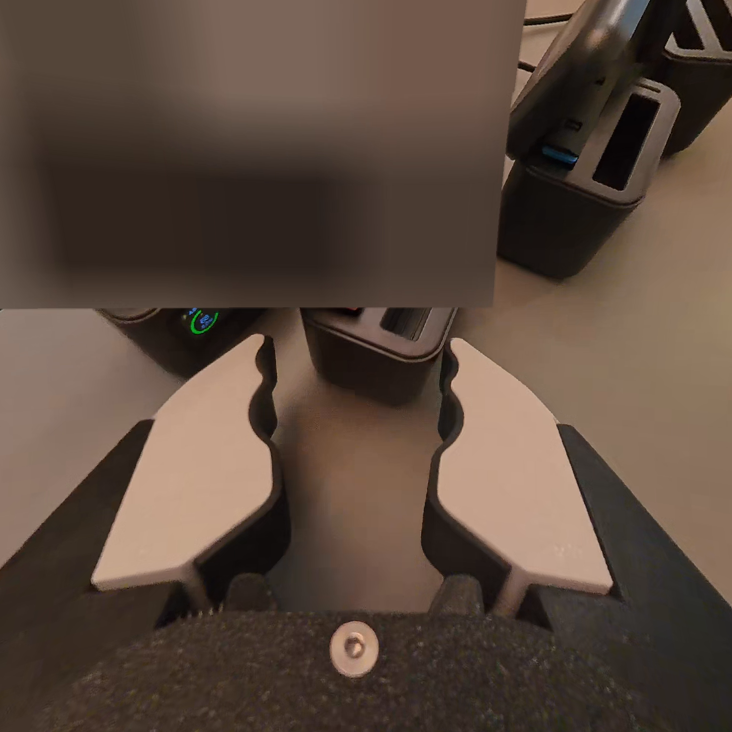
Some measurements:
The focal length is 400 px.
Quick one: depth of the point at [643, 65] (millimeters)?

186 mm.

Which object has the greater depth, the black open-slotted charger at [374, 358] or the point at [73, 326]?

The point at [73, 326].

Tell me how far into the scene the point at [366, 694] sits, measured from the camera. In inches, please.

1.8 in.

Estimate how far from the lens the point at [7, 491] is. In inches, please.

5.8 in.

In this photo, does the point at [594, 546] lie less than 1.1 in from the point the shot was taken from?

No.

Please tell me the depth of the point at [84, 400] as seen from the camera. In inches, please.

6.4 in.

